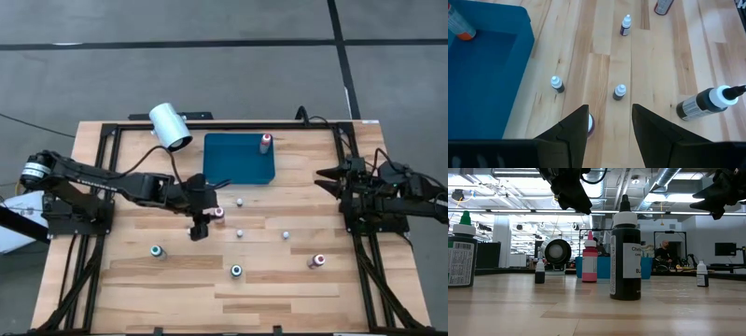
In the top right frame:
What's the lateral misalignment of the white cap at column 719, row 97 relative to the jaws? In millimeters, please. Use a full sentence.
With respect to the gripper tips, the lateral displacement of the white cap at column 719, row 97 is 146 mm to the right.
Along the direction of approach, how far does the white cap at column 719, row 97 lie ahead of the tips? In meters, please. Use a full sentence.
Measured along the approach axis, the fingertips are short of the white cap at column 719, row 97 by 0.080 m.
